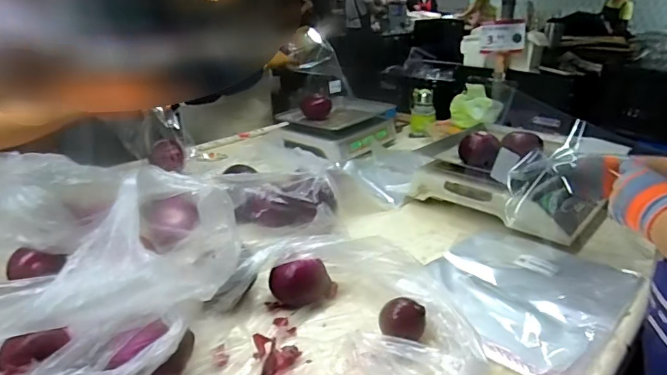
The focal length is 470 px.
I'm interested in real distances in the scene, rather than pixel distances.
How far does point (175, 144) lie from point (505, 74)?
0.944 metres

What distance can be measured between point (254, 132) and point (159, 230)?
799 millimetres

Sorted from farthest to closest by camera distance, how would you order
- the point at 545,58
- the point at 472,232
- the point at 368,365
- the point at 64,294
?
the point at 545,58 → the point at 472,232 → the point at 368,365 → the point at 64,294

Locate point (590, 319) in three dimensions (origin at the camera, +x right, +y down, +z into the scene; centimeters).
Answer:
(37.2, 19.1, 68.6)

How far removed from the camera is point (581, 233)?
84.1 centimetres

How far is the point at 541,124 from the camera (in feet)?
4.303

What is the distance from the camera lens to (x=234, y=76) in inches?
57.29

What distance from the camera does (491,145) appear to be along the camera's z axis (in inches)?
35.50

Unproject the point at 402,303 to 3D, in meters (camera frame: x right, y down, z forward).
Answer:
(0.096, 0.161, 0.658)

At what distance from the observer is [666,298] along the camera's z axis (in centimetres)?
59.9

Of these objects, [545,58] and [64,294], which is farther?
[545,58]

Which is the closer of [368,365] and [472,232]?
[368,365]

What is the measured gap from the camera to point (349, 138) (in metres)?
1.306

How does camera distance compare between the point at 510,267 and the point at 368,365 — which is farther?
the point at 510,267

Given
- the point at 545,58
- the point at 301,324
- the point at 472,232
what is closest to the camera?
the point at 301,324

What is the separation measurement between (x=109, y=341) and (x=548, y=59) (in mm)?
1404

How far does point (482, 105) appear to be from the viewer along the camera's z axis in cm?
135.3

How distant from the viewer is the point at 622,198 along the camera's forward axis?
0.626m

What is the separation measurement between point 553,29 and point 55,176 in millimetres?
1310

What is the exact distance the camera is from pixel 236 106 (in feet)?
4.986

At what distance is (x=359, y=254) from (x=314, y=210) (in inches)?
6.79

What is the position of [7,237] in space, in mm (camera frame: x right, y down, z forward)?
(-496, 76, 721)

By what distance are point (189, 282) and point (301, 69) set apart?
110.4 centimetres
